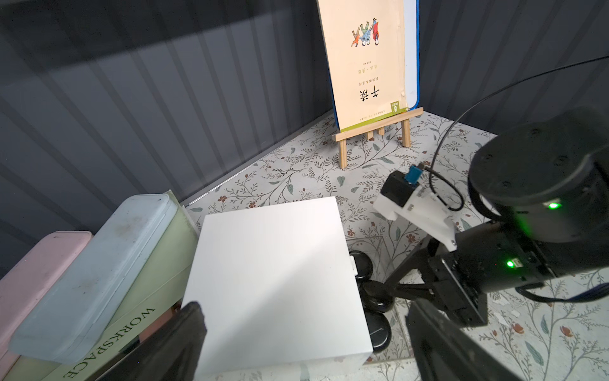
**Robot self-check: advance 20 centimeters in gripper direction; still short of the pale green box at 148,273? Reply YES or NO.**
NO

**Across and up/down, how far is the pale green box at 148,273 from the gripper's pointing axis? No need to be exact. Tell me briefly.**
You'd move 20 centimeters to the left and 13 centimeters down.

